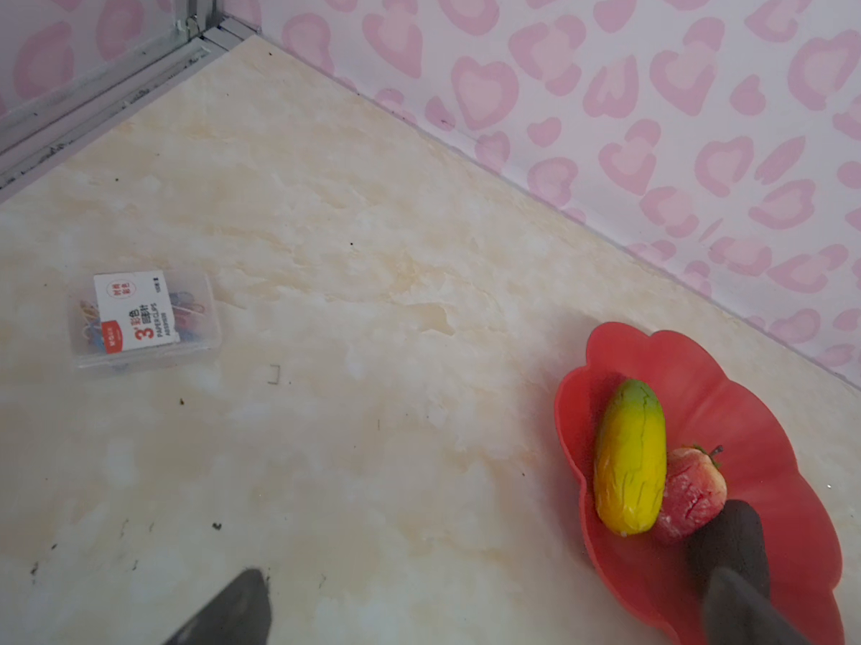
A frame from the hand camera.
Is 14 centimetres forward too far, in the sense that the gripper's fingertips would go past the mango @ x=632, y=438?
Answer: No
Please state how far the mango @ x=632, y=438 has to travel left/right, up/down and forward/back, in directions relative to the camera, to get to the fruit bowl @ x=713, y=410. In centimetres, please.
Answer: Right: 10.2 centimetres, up: 0.1 centimetres, forward: 9.5 centimetres
